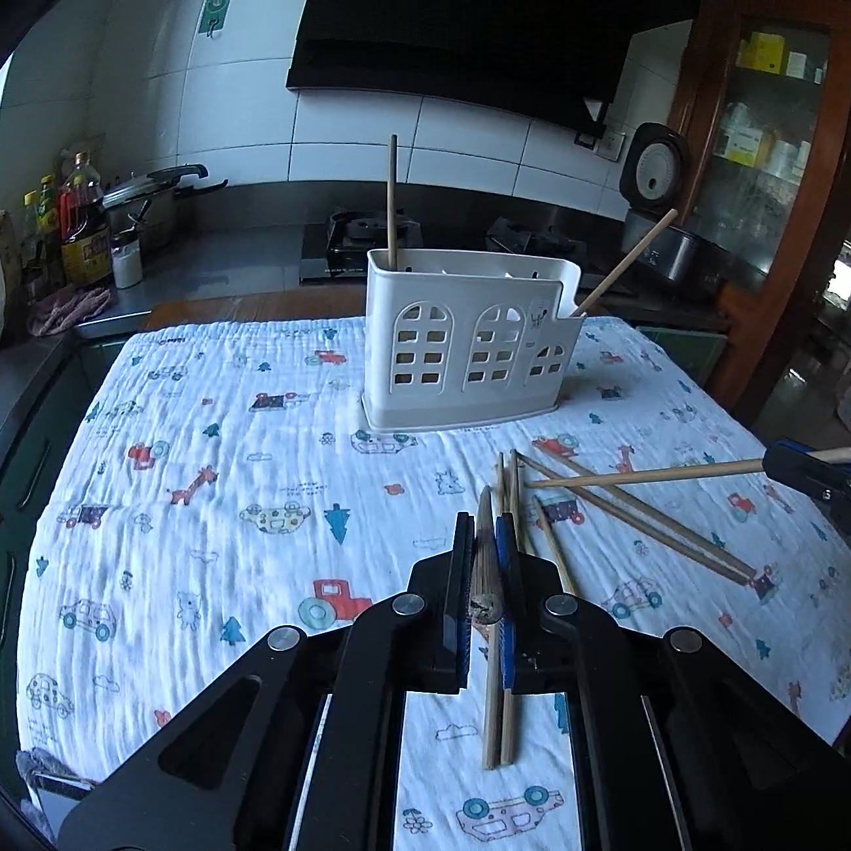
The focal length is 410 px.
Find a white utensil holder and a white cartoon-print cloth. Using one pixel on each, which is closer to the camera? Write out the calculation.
White utensil holder: pixel (469, 341), depth ≈ 31.2 cm
White cartoon-print cloth: pixel (220, 491), depth ≈ 25.0 cm
Comparison: 25.0 < 31.2
Closer to the camera: white cartoon-print cloth
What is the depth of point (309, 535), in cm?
24.4
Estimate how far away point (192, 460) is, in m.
0.264
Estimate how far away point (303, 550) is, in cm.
23.5
